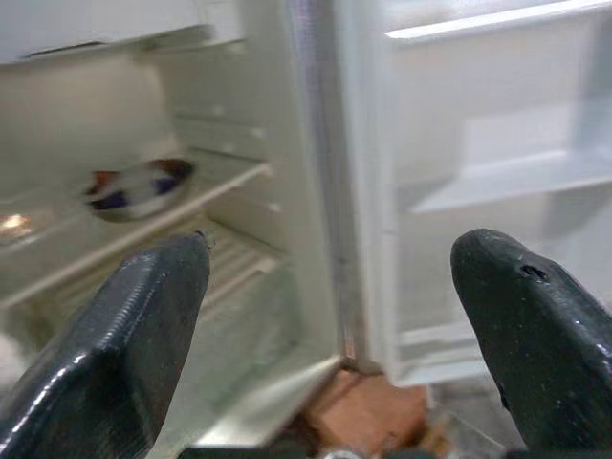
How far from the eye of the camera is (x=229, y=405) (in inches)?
27.91

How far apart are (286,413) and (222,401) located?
0.384ft

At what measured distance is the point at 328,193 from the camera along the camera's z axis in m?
0.562

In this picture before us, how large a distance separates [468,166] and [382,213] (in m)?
0.149

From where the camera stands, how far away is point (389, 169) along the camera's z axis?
1.465ft

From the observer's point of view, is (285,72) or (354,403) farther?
(354,403)

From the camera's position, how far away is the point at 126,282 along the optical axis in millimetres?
69

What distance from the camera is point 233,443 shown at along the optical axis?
0.660 meters

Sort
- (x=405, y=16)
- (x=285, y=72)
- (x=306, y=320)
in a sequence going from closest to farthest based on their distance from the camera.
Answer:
(x=405, y=16), (x=285, y=72), (x=306, y=320)

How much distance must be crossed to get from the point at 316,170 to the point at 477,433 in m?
0.724

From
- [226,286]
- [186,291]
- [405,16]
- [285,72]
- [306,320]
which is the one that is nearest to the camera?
[186,291]

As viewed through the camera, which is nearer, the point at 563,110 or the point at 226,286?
the point at 563,110

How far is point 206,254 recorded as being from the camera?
0.101m

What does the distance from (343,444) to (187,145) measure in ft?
2.056

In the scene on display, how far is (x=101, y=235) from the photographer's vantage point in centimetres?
47.1

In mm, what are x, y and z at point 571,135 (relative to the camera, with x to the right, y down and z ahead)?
(348, -122, 515)

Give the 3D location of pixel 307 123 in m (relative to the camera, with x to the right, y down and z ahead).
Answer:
(-0.001, -0.136, 0.512)

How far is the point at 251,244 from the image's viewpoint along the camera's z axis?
2.372 feet

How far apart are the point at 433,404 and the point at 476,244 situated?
970mm

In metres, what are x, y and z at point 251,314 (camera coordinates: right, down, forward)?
(-0.100, 0.150, 0.682)

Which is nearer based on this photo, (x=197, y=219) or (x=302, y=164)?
(x=302, y=164)

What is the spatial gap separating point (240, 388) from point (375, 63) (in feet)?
1.975

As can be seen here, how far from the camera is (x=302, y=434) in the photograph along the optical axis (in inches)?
33.32
